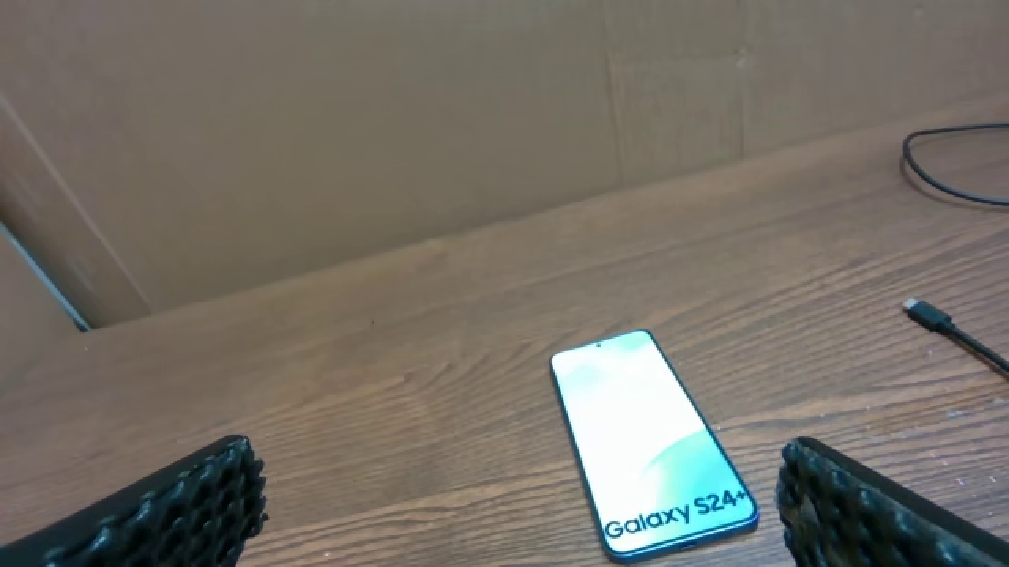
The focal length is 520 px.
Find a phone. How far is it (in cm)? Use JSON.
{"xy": [670, 498], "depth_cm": 25.4}
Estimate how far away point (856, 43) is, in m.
0.559
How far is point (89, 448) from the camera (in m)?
0.427
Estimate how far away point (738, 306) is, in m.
0.380
